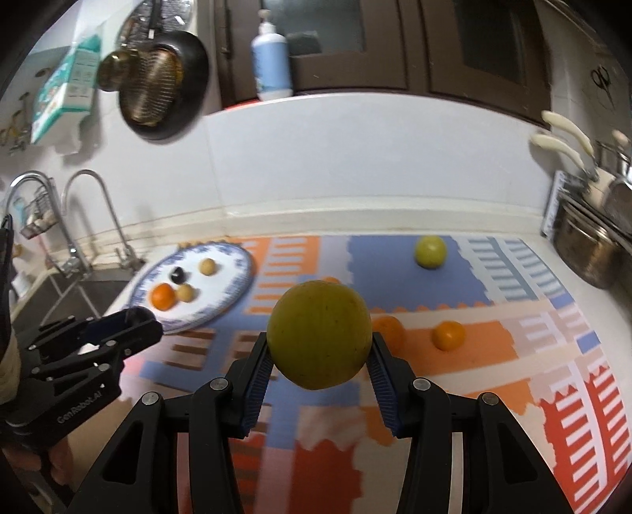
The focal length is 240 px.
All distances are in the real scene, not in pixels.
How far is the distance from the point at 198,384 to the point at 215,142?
383 mm

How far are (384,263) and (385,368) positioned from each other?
10.99 inches

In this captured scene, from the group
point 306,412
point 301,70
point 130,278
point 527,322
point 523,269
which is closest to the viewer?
point 306,412

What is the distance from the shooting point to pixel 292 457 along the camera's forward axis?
150mm

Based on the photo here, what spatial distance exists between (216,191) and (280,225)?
5.66 inches

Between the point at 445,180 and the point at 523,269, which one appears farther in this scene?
the point at 445,180

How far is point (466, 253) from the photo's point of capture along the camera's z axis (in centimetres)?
35.2

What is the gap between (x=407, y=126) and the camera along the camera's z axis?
1.081 ft

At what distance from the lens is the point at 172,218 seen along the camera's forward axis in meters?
0.457

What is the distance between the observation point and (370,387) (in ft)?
0.650

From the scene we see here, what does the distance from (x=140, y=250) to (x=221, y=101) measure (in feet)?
1.282

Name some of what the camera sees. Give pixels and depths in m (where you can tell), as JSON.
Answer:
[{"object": "large yellow-green fruit", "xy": [319, 340], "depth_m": 0.088}, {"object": "green fruit", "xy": [431, 251], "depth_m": 0.310}, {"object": "bottle", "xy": [271, 59]}]

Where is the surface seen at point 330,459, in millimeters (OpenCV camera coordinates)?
(8, 145, 147)

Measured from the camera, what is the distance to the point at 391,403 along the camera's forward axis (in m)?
0.069

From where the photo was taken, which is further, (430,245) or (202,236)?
(202,236)

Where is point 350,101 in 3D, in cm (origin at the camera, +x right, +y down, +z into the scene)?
(4.8, -26.8, 31.4)

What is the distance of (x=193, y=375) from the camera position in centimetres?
21.5

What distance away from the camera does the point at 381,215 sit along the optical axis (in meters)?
0.417
